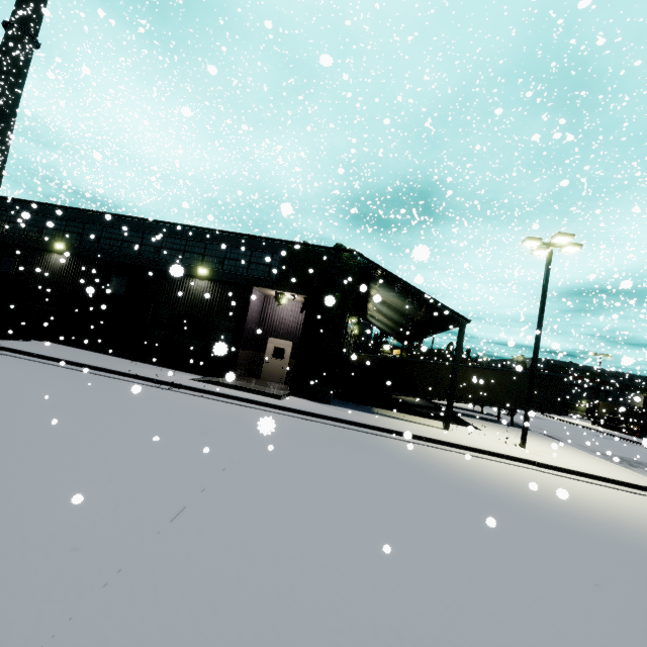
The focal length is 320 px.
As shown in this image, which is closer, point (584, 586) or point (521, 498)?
point (584, 586)

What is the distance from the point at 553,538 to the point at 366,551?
4.45 meters

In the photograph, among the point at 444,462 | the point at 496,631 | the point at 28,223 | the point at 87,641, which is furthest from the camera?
the point at 28,223

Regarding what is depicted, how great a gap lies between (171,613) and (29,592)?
1.29 metres

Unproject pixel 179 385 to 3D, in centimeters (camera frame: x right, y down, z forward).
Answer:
(-600, 259, 1348)

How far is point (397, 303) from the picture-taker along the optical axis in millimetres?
21000

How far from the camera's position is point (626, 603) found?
473cm

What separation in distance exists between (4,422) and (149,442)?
2859 millimetres

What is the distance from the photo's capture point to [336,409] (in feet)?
48.8

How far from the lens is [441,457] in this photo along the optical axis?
36.4ft

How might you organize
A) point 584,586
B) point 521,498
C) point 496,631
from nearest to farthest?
point 496,631
point 584,586
point 521,498

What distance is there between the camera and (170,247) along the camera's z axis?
60.0 ft

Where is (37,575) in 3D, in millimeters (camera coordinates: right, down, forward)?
(-2807, 2479, 3180)

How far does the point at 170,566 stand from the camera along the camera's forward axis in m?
3.64

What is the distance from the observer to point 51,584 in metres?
3.10

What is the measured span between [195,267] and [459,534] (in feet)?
55.1

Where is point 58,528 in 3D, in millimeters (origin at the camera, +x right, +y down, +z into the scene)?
(-3195, 2465, 3895)

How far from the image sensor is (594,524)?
768 cm

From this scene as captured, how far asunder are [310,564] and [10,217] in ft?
86.5

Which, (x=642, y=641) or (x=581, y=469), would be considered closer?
(x=642, y=641)

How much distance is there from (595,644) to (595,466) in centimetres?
1336

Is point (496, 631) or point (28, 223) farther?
point (28, 223)

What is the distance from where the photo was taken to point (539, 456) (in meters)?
13.5
